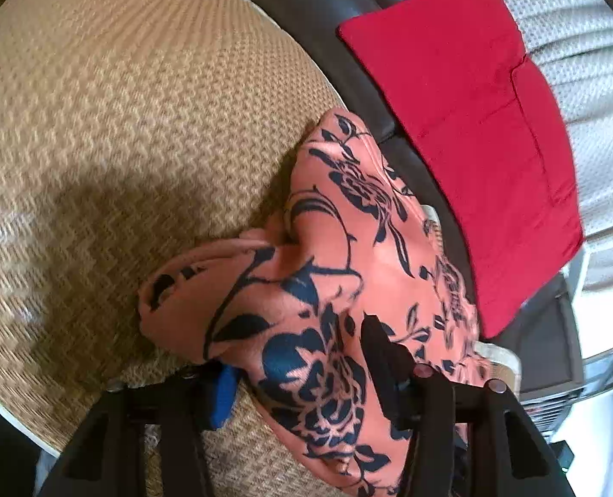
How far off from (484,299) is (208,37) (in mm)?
769

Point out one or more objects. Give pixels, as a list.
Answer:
- woven straw mat (113, 131)
- red cloth (477, 131)

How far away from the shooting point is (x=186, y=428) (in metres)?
0.053

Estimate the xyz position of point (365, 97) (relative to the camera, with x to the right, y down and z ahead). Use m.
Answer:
(0.106, -0.272, 0.412)

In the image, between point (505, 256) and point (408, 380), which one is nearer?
point (408, 380)

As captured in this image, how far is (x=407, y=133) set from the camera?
17.11 inches

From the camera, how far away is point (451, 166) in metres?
0.449

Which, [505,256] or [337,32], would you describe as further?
[505,256]

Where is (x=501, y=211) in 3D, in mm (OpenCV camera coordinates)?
(444, -87, 481)

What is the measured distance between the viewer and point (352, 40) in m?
0.349

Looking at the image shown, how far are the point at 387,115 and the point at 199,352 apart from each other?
1.582 feet

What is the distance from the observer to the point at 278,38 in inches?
9.08

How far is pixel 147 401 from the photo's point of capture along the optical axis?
62 mm

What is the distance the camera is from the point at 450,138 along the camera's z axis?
1.390 ft

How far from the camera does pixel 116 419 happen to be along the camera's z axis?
0.050m

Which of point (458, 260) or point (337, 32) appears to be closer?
point (337, 32)

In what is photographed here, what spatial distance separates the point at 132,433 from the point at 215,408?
0.097 feet

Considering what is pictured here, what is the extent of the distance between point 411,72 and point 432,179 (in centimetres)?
21.5
